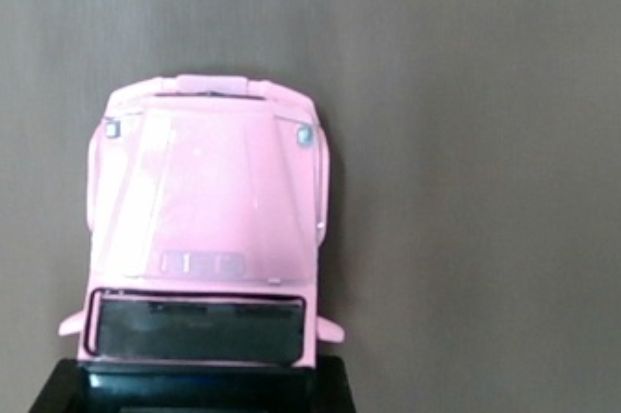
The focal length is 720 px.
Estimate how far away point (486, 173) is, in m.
0.17
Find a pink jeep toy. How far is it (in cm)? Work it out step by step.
Position in the image: (206, 199)
Endpoints: (200, 361), (207, 76)
Apparent size = sqrt((207 - 200)^2 + (361 - 76)^2) = 285 px
Physical size: about 5.8 cm
Depth = focal length * physical size / apparent size = 720 * 5.8 / 285 = 14.7 cm
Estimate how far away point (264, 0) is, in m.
0.17
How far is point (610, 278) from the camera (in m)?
0.17
